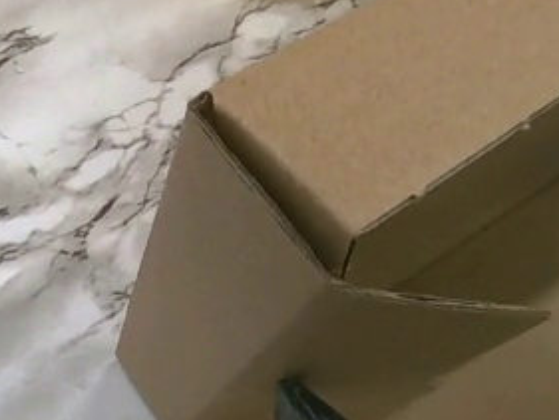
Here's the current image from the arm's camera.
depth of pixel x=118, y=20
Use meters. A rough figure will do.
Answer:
0.30
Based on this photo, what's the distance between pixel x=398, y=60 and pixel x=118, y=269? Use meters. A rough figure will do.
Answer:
0.14
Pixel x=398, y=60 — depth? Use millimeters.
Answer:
121
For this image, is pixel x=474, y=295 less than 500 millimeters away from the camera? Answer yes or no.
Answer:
Yes.
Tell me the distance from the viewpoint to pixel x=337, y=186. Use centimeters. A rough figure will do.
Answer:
11
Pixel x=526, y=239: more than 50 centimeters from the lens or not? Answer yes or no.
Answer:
No.
